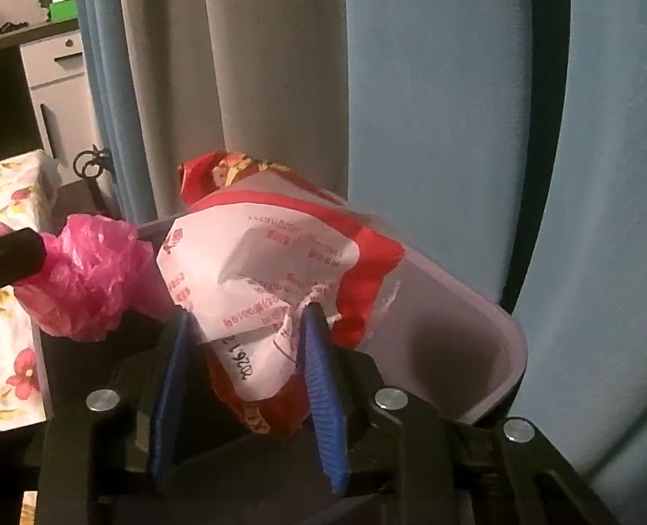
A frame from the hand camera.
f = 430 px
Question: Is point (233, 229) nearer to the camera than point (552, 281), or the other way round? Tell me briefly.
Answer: Closer: point (233, 229)

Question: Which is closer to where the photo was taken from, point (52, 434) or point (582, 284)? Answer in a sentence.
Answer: Point (52, 434) is nearer.

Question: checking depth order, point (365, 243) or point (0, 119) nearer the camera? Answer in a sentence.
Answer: Point (365, 243) sits closer.

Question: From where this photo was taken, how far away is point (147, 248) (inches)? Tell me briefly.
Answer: Estimated at 6.8 inches.

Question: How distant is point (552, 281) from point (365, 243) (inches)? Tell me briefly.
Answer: Looks like 4.1 inches.

